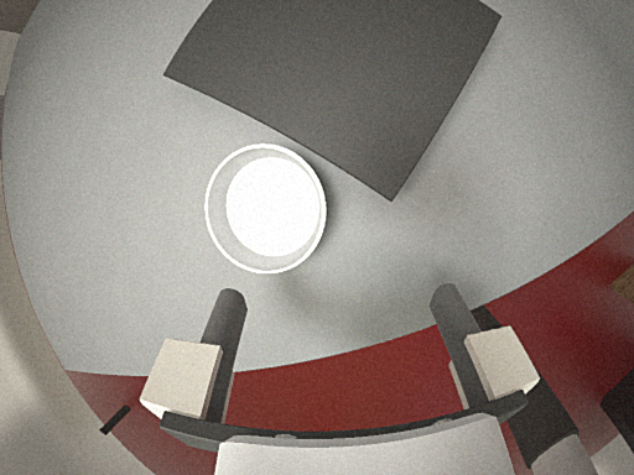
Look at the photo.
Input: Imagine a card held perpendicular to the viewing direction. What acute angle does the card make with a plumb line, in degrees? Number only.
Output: 74
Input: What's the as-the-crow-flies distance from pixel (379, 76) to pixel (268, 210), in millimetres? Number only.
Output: 94
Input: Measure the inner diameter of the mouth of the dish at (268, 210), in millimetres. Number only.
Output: 66
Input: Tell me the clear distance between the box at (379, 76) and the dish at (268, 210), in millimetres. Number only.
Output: 5
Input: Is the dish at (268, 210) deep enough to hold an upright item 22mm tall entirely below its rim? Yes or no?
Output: no
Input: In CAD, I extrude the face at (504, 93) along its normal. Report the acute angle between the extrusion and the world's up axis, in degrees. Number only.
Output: 0
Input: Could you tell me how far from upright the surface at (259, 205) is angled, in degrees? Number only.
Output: 90
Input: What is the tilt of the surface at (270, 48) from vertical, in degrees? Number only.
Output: 90
